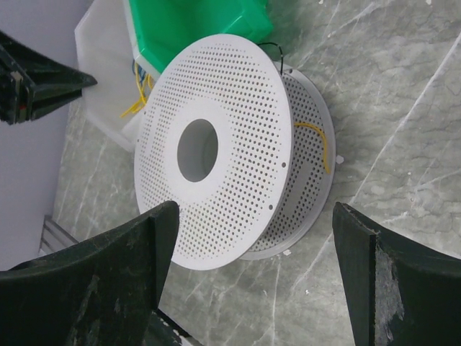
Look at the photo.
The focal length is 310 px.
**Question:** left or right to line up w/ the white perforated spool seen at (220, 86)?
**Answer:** For the white perforated spool seen at (220, 86), it's left.

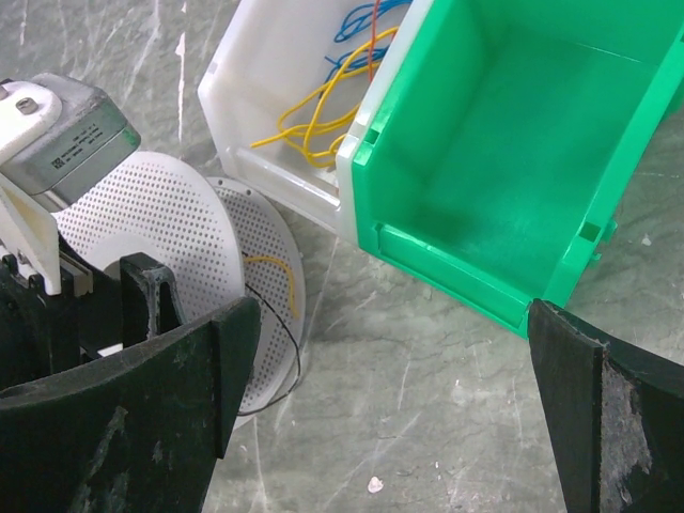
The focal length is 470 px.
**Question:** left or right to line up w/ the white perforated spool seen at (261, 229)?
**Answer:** For the white perforated spool seen at (261, 229), it's left.

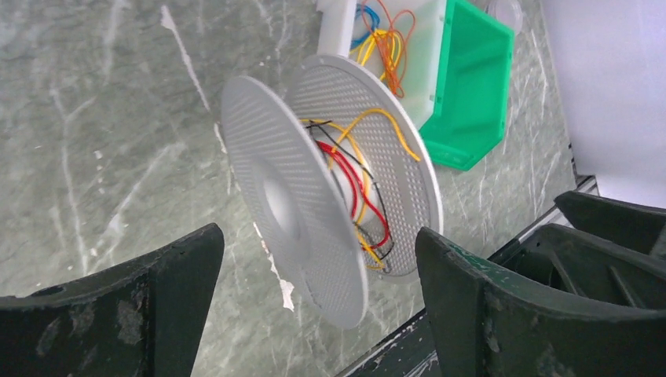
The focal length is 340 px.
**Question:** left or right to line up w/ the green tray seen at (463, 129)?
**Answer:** For the green tray seen at (463, 129), it's right.

